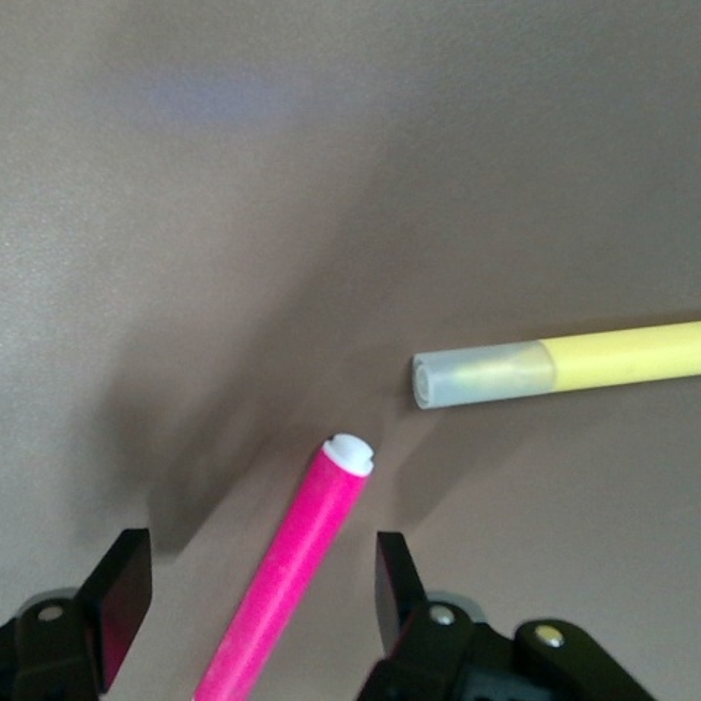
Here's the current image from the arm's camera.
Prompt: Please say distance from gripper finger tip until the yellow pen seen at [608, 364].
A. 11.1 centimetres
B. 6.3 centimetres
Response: A

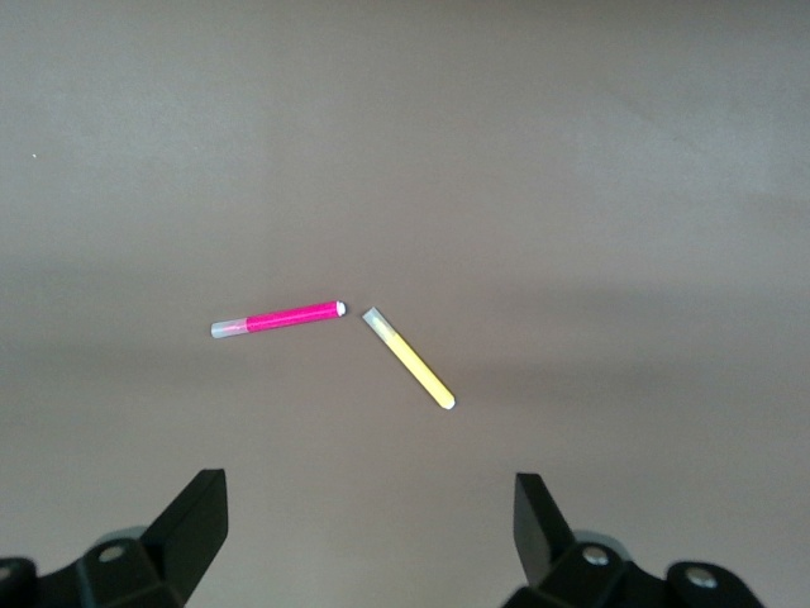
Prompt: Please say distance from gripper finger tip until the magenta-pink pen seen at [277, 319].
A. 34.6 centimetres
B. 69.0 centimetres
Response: A

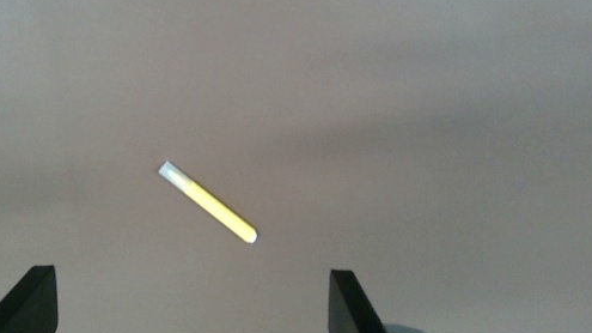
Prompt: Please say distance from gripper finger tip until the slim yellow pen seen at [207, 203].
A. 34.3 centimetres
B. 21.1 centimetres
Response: A

